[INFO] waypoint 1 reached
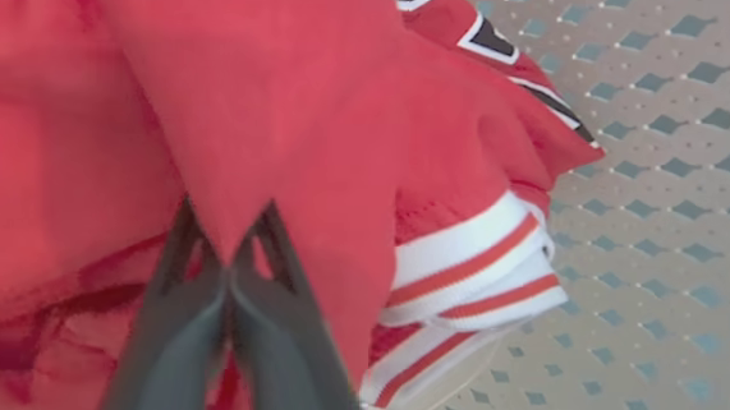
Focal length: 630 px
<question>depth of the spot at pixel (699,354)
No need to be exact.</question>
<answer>19 cm</answer>
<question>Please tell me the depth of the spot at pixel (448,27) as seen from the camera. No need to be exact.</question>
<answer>19 cm</answer>
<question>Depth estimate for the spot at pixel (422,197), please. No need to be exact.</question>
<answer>14 cm</answer>
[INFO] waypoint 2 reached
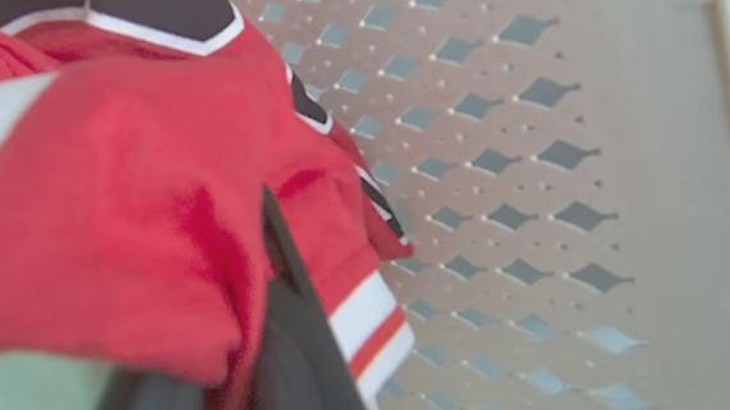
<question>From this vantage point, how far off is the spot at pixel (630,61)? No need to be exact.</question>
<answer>11 cm</answer>
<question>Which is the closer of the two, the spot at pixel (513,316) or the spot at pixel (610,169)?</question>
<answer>The spot at pixel (610,169)</answer>
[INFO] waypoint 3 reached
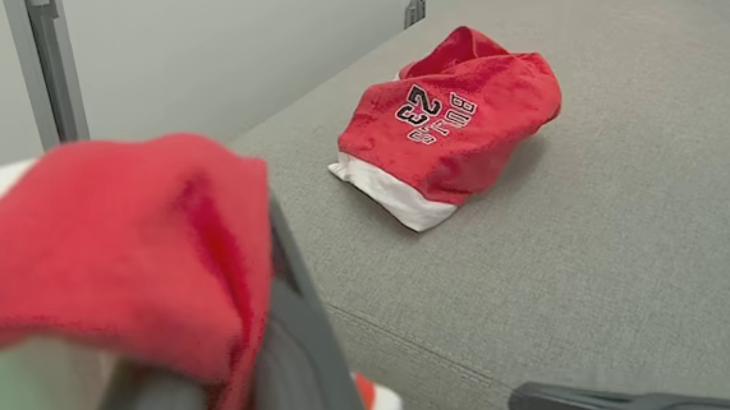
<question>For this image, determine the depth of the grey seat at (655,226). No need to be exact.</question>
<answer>52 cm</answer>
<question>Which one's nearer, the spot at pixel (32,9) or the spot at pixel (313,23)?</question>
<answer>The spot at pixel (32,9)</answer>
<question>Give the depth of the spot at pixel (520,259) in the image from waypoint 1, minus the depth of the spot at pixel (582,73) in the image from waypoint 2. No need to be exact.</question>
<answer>3 cm</answer>
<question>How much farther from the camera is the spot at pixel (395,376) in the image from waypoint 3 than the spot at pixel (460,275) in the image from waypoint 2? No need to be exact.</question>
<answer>29 cm</answer>
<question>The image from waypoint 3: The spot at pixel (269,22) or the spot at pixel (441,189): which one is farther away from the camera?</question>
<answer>The spot at pixel (269,22)</answer>
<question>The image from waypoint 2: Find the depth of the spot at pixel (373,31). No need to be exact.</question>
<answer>14 cm</answer>
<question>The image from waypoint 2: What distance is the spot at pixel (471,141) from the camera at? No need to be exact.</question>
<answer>14 cm</answer>
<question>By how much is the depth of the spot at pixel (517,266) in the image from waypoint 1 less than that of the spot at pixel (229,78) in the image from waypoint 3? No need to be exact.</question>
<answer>86 cm</answer>
